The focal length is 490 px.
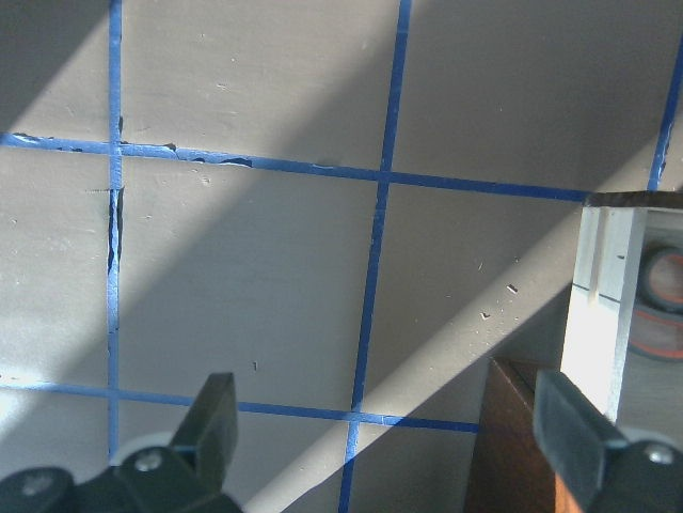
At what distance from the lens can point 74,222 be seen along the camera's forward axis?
433 mm

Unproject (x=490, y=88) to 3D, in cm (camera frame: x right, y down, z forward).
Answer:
(12.2, -14.1, 41.8)

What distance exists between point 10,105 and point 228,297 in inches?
9.59

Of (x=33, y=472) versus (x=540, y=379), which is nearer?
(x=33, y=472)

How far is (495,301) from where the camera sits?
1.481 feet

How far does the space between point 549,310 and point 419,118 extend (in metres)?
0.21

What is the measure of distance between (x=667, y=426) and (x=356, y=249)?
0.30 metres

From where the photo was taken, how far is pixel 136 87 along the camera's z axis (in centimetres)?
41.2

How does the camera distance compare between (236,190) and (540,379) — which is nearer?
(540,379)

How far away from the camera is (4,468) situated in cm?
47.6

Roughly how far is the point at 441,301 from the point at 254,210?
18.7 cm

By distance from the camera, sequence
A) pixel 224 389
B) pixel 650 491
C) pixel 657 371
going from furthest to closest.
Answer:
pixel 657 371 → pixel 224 389 → pixel 650 491

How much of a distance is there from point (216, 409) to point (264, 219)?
1.076 ft

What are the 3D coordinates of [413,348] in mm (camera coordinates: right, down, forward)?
(62, 87, 459)

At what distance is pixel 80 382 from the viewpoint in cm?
46.1

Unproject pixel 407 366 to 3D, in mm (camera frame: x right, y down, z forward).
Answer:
(57, 104, 462)

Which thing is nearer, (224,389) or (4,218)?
(224,389)

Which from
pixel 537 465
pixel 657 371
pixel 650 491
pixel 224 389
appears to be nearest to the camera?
pixel 650 491

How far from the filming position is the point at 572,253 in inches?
17.51

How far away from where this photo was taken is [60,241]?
436mm

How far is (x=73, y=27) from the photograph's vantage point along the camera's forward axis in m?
0.40

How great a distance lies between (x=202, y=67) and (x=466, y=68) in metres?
0.22

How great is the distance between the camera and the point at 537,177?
433 mm
